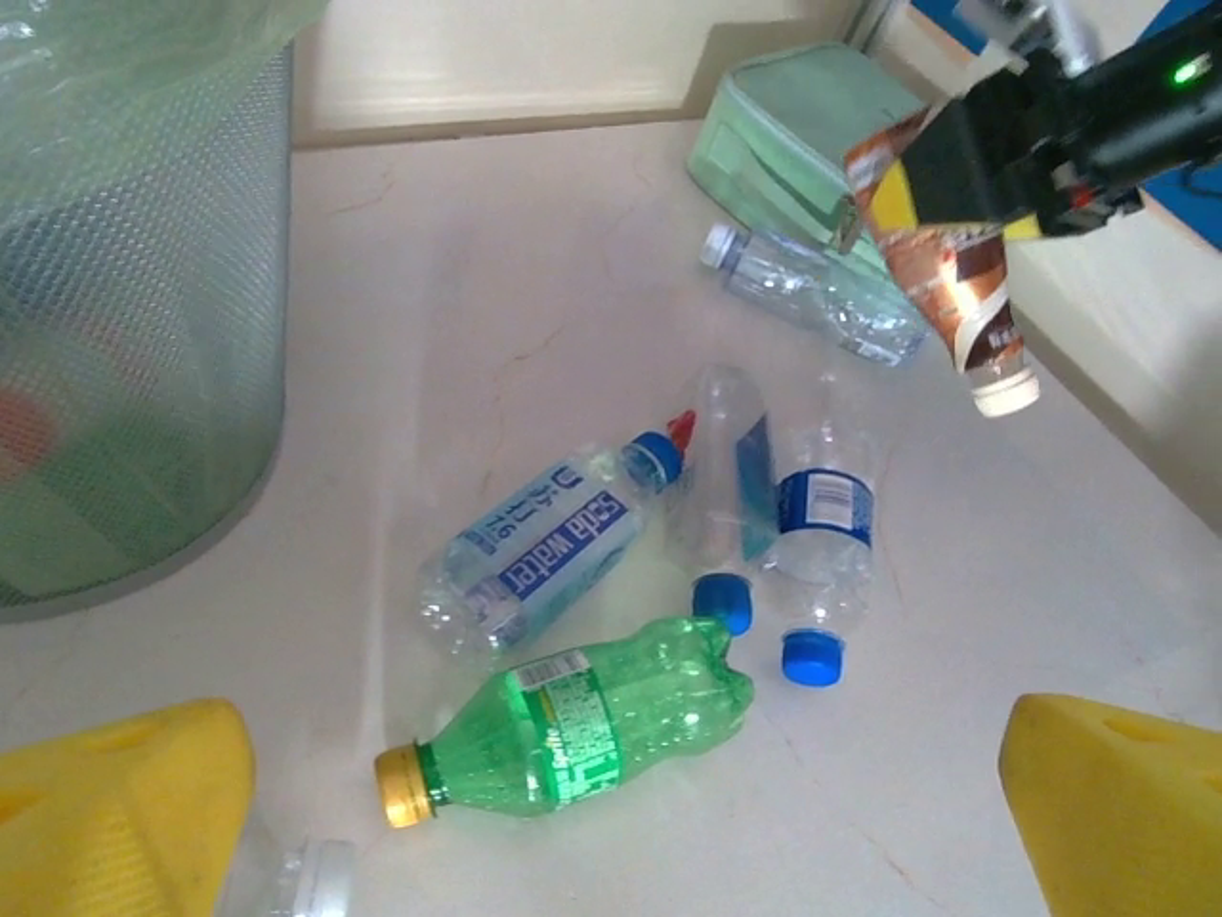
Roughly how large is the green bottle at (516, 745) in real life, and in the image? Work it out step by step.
Real size ~ 15.0 cm
Edges: (383, 795), (726, 667)
Apparent size = sqrt((726 - 383)**2 + (795 - 667)**2) = 366 px
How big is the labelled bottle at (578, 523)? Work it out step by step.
Real size ~ 16.1 cm
Edges: (436, 630), (677, 449)
Apparent size = sqrt((677 - 436)**2 + (630 - 449)**2) = 301 px
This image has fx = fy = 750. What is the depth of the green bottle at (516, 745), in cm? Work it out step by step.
Distance = focal length * real size / apparent size = 750 * 15.0 / 366 = 30.7 cm
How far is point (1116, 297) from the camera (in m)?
0.67
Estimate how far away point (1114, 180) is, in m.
0.33
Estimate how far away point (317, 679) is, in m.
0.34
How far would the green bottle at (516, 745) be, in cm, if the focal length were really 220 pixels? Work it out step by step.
Distance = focal length * real size / apparent size = 220 * 15.0 / 366 = 9.0 cm
